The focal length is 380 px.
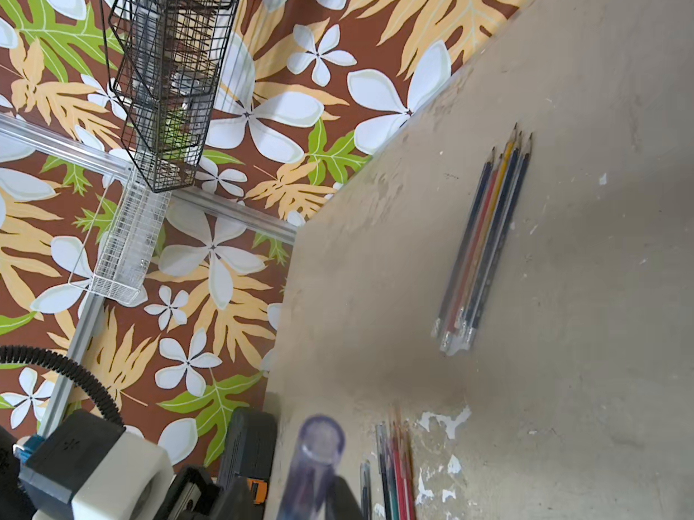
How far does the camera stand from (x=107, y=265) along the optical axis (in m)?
0.682

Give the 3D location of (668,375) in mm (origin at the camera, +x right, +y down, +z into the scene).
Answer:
(170, 60, 233)

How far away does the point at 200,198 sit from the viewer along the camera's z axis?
904 millimetres

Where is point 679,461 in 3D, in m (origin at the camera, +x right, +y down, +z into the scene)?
(0.165, 0.096, 0.216)

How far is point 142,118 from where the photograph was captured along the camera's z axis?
0.634 meters

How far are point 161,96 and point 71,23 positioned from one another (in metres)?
0.149

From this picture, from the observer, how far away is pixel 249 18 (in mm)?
507

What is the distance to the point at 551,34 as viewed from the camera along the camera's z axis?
0.394 meters

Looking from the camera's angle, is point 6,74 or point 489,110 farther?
point 6,74

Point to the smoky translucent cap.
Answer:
(317, 453)

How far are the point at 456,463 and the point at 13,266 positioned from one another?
86.6 cm

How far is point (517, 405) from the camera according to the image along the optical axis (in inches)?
11.79

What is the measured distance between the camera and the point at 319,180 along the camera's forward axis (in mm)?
819

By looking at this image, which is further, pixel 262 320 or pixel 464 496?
pixel 262 320

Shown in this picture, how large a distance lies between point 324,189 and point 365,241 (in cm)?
28.1

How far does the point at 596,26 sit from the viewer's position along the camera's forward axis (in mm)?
353

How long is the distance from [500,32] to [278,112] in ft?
1.124

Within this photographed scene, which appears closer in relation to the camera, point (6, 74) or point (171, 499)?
point (171, 499)
